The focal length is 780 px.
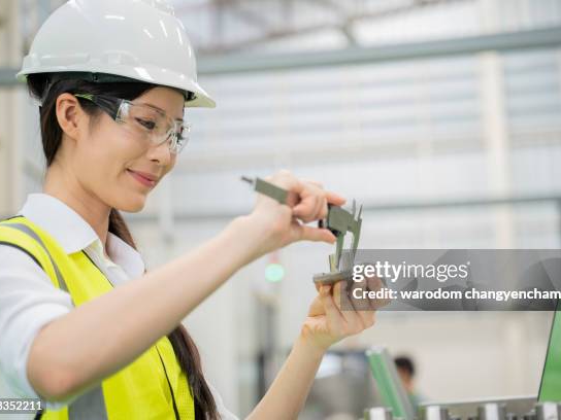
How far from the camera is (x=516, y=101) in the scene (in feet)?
26.6

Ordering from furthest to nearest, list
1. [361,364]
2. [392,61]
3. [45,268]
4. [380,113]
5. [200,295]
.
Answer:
[380,113], [361,364], [392,61], [45,268], [200,295]

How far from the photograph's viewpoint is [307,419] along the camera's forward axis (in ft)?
22.2

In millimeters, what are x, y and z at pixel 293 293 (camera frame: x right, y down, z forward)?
(135, 882, 8226)

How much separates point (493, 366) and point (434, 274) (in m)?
7.06

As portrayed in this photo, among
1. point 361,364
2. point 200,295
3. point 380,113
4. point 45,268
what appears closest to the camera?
point 200,295

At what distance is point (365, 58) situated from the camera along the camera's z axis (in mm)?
3014

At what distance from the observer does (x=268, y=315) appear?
7.66m

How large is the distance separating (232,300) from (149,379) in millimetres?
5177

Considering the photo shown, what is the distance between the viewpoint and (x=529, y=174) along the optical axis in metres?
7.87

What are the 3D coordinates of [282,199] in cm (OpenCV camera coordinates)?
(0, -1, 93)

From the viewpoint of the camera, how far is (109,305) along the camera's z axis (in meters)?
0.86

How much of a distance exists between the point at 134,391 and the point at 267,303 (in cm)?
648

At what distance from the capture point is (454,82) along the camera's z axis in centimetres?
843

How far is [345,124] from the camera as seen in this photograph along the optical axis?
8591mm

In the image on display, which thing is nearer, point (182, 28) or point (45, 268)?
point (45, 268)

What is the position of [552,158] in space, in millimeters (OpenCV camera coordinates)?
(2745, -526, 7911)

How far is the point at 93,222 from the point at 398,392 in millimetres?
590

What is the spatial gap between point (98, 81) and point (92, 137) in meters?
0.08

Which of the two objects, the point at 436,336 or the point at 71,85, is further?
the point at 436,336

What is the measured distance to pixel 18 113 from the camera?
584cm

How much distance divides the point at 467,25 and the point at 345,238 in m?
7.83

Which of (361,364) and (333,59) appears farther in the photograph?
(361,364)
